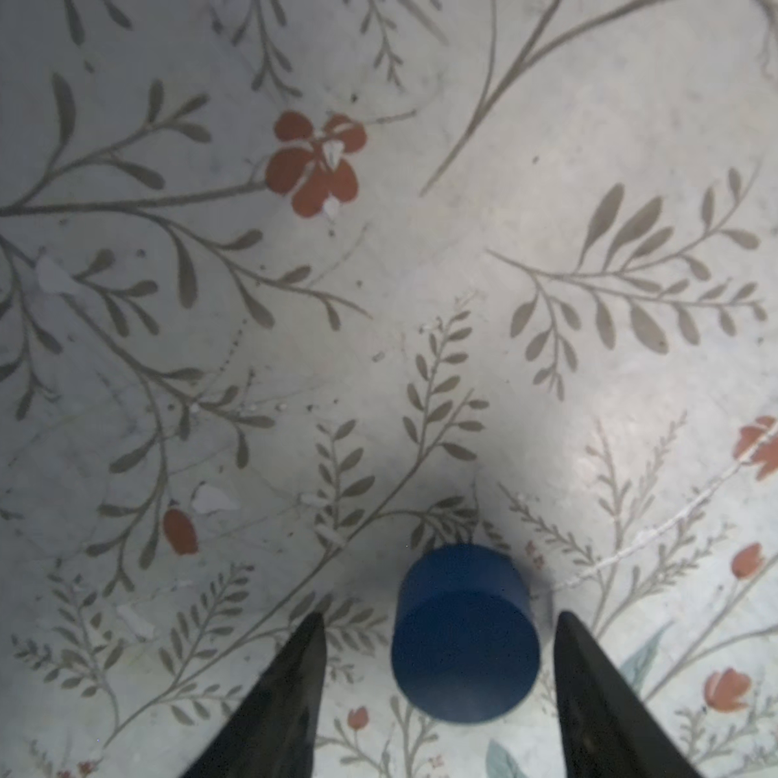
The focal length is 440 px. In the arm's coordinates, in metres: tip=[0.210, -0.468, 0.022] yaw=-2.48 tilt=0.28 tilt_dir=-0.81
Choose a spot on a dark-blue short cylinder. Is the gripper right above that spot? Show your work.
Dark-blue short cylinder: at (465, 646)
Where the gripper would land: (434, 642)
Gap right in the picture ≈ 0.006 m
Gap up in the picture ≈ 0.006 m
Picture right, in the arm's axes = (cos(yaw), sin(yaw)) = (cos(-2.48), sin(-2.48)) = (-0.789, -0.614)
Picture up, in the arm's axes = (-sin(yaw), cos(yaw)) = (0.614, -0.789)
Move = gap right · picture right + gap up · picture up = 0.006 · (-0.789, -0.614) + 0.006 · (0.614, -0.789) = (-0.001, -0.008) m
Goal = tip + move = (0.210, -0.468) + (-0.001, -0.008) = (0.209, -0.476) m
Distance to move = √((-0.001)² + (-0.008)²) = 0.008 m
Lined up (within 0.02 m)? 0.008 < 0.02, so yes
